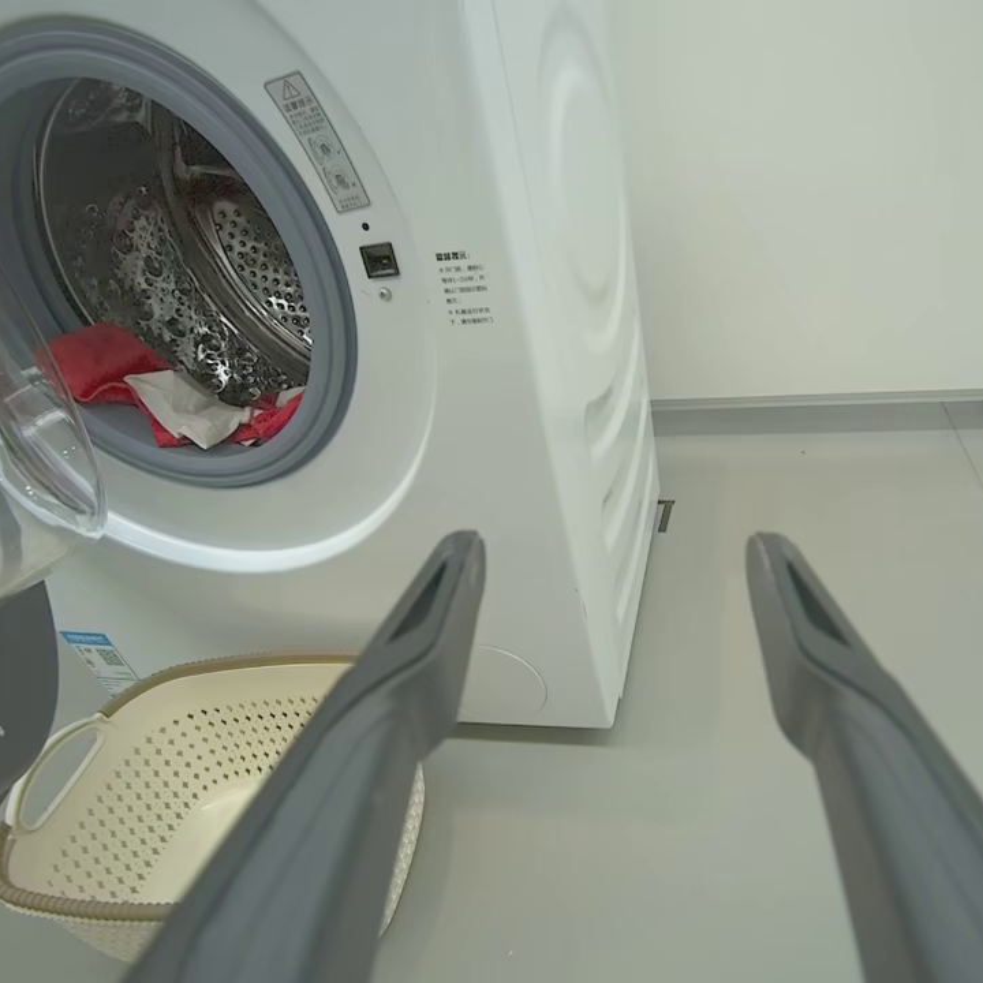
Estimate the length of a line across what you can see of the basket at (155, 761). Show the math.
Actual size ≈ 22.5 cm
Edge pixels: (43, 917), (230, 658)
Apparent size = √((230 - 43)² + (917 - 658)²) = 319 px
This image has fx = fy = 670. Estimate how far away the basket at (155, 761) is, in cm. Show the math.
Depth = focal length × actual size / apparent size = 670 × 22.5 / 319 = 47.3 cm
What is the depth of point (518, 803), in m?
0.567
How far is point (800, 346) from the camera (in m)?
0.918
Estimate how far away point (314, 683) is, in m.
0.575
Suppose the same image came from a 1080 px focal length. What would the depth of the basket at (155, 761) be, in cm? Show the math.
Depth = focal length × actual size / apparent size = 1080 × 22.5 / 319 = 76.2 cm
